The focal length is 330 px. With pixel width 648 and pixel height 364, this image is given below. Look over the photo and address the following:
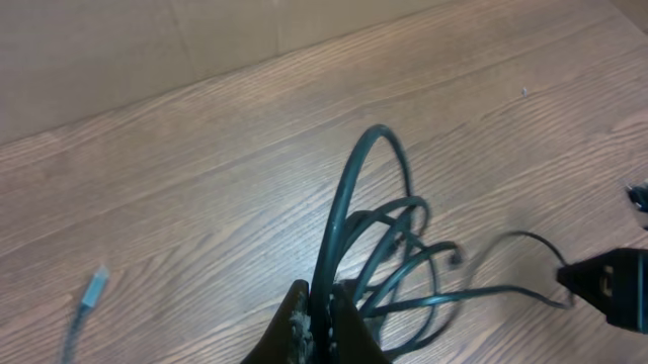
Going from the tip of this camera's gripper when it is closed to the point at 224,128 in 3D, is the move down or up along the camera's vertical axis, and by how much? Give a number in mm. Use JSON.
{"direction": "up", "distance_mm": 119}

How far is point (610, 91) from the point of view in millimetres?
624

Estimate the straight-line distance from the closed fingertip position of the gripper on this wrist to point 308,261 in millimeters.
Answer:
368

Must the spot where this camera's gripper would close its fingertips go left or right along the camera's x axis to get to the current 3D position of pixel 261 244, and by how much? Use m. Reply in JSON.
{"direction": "left", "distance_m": 0.087}

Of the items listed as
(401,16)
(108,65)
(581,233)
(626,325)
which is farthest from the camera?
(401,16)

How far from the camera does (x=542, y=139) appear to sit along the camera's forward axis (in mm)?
568

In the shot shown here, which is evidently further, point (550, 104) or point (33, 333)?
point (550, 104)

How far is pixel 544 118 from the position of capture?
1.919ft

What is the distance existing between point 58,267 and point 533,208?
0.69 m

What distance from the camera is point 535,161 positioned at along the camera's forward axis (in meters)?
0.55

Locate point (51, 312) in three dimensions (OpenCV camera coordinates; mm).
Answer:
(-340, 162, 405)

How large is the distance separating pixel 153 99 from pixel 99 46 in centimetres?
11.8

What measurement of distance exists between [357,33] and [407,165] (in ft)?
0.93

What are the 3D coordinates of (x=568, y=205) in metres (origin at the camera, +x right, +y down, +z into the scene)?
(0.390, 0.037, 0.523)

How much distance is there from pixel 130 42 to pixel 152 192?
207 millimetres

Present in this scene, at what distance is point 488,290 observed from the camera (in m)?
0.46

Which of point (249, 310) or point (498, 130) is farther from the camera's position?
point (498, 130)

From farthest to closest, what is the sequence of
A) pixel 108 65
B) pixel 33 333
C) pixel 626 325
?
pixel 108 65 → pixel 33 333 → pixel 626 325

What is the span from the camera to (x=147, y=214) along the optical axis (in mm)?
461

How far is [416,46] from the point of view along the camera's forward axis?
62.6cm

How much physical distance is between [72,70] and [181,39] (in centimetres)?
14.7

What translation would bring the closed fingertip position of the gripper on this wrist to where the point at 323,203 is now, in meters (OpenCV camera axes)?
(-0.001, -0.002, 0.394)

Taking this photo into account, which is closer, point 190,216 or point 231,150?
point 190,216

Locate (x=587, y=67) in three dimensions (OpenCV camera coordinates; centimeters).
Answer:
(52.0, -22.8, 64.4)

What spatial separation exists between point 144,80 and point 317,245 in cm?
36.5

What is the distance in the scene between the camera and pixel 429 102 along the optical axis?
578mm

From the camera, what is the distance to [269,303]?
43.0 cm
